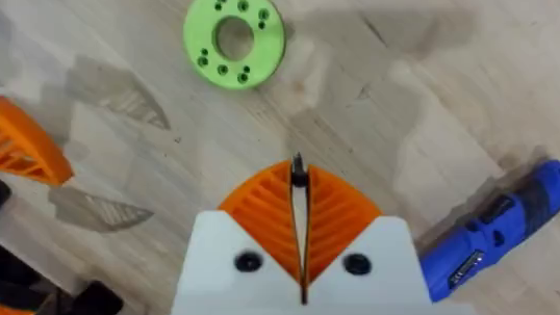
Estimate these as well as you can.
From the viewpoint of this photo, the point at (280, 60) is 0.35 meters away.
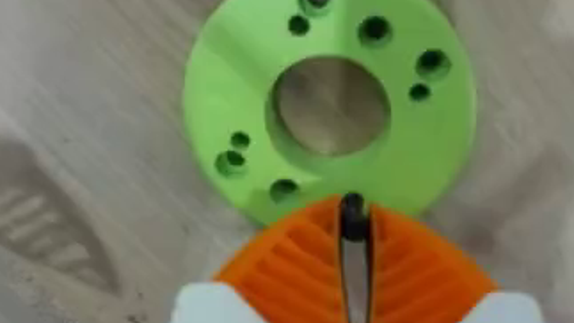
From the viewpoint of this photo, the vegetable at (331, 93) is 0.21 meters away.
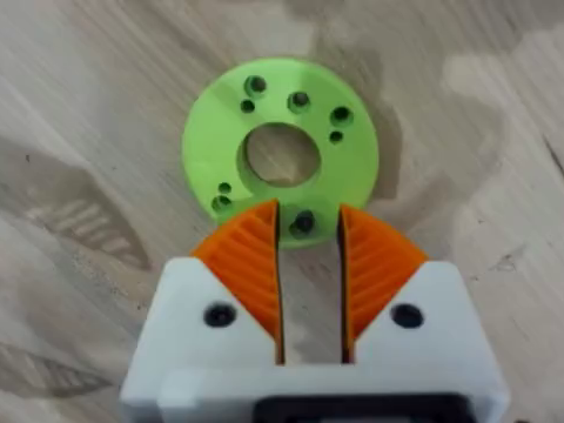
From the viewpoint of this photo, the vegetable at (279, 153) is 0.21 meters away.
